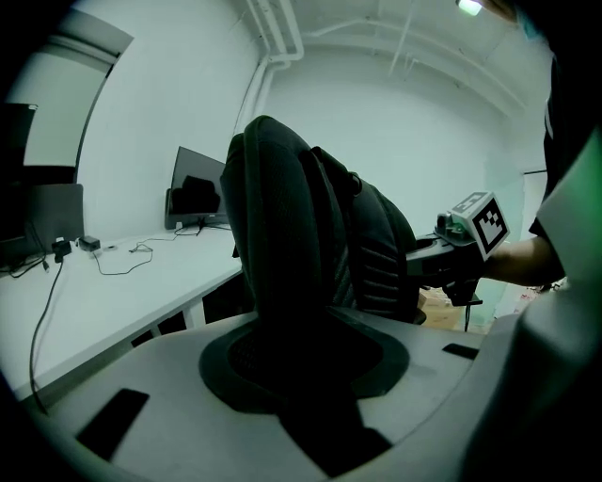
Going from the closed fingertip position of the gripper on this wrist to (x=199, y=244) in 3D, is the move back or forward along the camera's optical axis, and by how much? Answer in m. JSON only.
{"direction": "forward", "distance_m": 0.531}

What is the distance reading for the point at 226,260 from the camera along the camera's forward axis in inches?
21.87

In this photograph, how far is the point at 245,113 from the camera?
1.137 m

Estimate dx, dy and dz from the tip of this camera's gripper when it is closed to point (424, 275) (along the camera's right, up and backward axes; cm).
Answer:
(16.7, 0.4, -5.3)

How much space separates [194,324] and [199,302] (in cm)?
8.4

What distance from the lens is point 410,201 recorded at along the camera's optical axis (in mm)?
1409

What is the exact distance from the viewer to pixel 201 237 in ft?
2.440

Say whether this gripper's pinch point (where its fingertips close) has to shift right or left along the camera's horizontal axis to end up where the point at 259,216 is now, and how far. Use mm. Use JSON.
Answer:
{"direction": "left", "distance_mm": 32}

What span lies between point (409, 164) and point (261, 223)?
2024mm

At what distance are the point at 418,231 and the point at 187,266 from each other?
2.095m

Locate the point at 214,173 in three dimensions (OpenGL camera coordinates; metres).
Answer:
(-0.584, 0.449, -0.816)

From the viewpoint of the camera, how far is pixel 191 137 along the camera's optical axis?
2.438 feet

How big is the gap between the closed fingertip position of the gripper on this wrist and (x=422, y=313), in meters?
1.343

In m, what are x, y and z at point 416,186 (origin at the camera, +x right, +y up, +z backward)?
(1.361, 0.640, -1.370)

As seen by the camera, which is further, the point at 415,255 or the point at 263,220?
the point at 415,255

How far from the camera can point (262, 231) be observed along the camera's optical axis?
7.8 cm

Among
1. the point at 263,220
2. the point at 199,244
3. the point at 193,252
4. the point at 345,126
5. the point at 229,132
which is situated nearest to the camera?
the point at 263,220

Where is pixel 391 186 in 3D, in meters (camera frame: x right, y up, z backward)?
(1.024, 0.613, -1.413)

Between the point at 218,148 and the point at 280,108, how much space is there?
1.001 metres

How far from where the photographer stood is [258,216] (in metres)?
0.078

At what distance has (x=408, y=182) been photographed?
137.5 cm

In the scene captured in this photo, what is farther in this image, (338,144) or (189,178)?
(338,144)

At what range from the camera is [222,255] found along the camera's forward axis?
0.588 metres

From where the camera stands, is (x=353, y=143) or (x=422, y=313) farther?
(x=353, y=143)

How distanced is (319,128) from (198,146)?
1.281m

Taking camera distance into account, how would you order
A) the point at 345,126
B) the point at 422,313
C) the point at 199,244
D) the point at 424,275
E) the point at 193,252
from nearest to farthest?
the point at 424,275 < the point at 193,252 < the point at 199,244 < the point at 422,313 < the point at 345,126

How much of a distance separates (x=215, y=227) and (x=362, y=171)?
1558 mm
